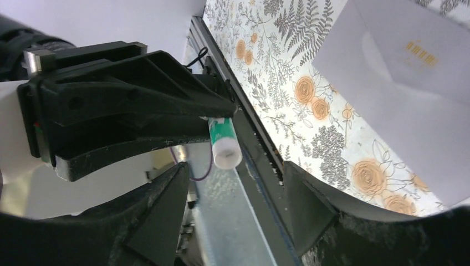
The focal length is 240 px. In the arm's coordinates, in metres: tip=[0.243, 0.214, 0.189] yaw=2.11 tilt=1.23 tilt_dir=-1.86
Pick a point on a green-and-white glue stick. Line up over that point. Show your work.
Green-and-white glue stick: pixel (225, 146)
Where the gripper would land: (403, 144)
Offset right in the image ≈ -0.014 m
Offset up in the image ≈ 0.010 m
Image right, in the arm's axes = (cos(yaw), sin(yaw)) = (cos(2.11), sin(2.11)) = (-0.513, 0.858)
Image up, in the arm's axes = (-sin(yaw), cos(yaw)) = (-0.858, -0.513)
Move = offset right × image right + offset up × image up = -0.014 × (-0.513, 0.858) + 0.010 × (-0.858, -0.513) = (-0.001, -0.017) m
Goal = tip + move = (0.243, 0.214) + (-0.001, -0.017) = (0.242, 0.197) m
Distance to move = √((-0.001)² + (-0.017)²) = 0.017 m
Already lined up (within 0.02 m)? 0.017 < 0.02, so yes
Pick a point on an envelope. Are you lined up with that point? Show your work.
Envelope: pixel (392, 59)
Where the gripper would land: (403, 144)
Offset right in the image ≈ -0.013 m
Offset up in the image ≈ 0.083 m
Image right, in the arm's axes = (cos(yaw), sin(yaw)) = (cos(2.11), sin(2.11)) = (-0.513, 0.858)
Image up, in the arm's axes = (-sin(yaw), cos(yaw)) = (-0.858, -0.513)
Move = offset right × image right + offset up × image up = -0.013 × (-0.513, 0.858) + 0.083 × (-0.858, -0.513) = (-0.065, -0.054) m
Goal = tip + move = (0.243, 0.214) + (-0.065, -0.054) = (0.178, 0.160) m
Distance to move = √((-0.065)² + (-0.054)²) = 0.085 m
Lined up (within 0.02 m)? 0.085 ≥ 0.02, so no
